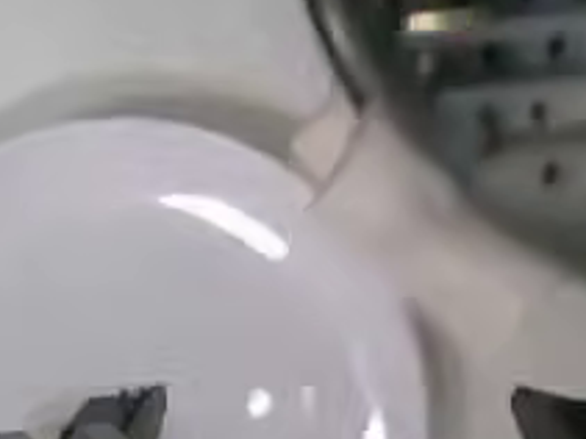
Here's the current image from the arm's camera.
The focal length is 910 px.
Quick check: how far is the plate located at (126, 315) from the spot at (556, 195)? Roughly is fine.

I'd say 0.24 m.

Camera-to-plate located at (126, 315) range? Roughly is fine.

0.48 m from the camera.

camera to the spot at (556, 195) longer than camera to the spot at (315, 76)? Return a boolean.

false

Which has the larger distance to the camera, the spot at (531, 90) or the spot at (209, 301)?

The spot at (209, 301) is more distant.

